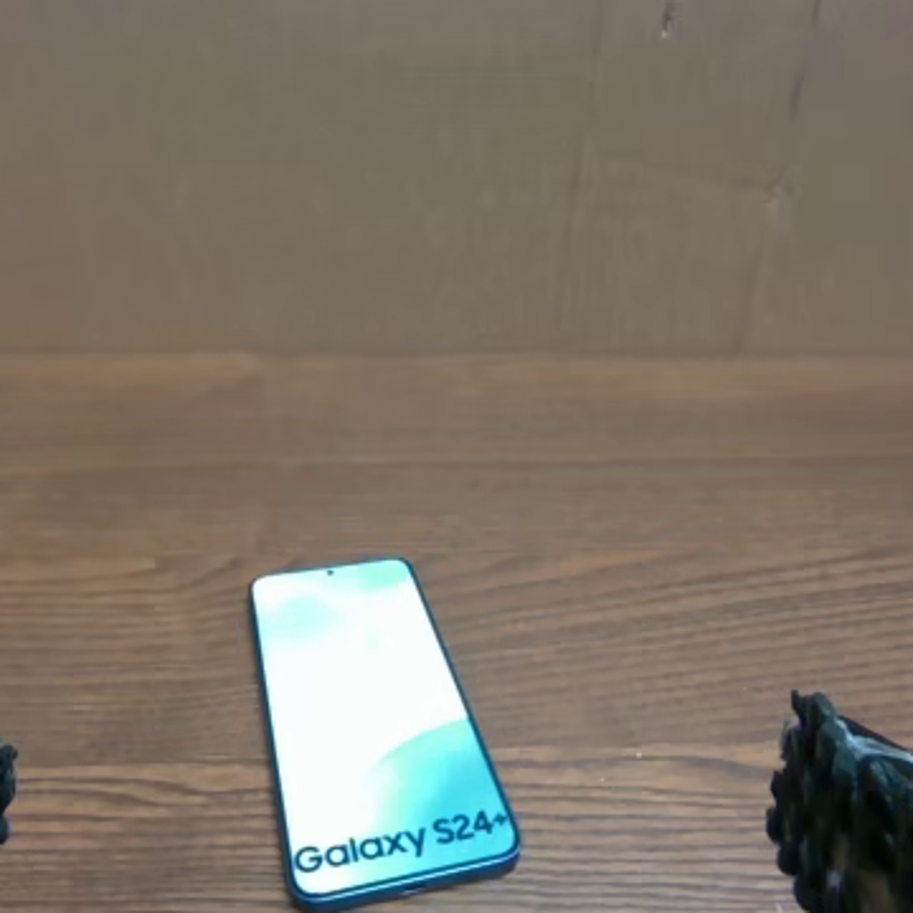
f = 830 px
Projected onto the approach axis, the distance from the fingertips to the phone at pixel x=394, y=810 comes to 12.2 cm.
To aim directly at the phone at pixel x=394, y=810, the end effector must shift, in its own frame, down.
